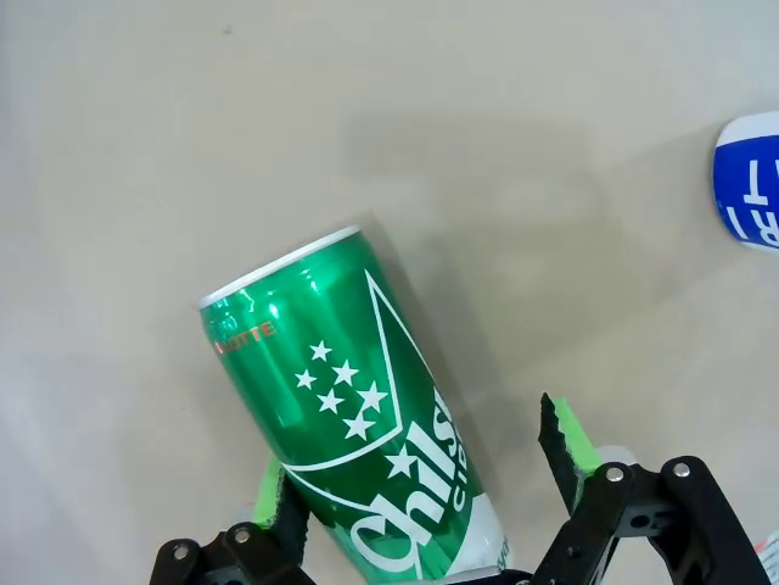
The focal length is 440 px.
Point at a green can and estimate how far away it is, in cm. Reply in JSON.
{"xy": [354, 401], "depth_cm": 10.2}
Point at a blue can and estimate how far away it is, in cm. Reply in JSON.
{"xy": [750, 183], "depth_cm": 10.7}
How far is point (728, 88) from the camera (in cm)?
12.0
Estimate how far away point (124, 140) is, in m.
0.137
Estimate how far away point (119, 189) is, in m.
0.141
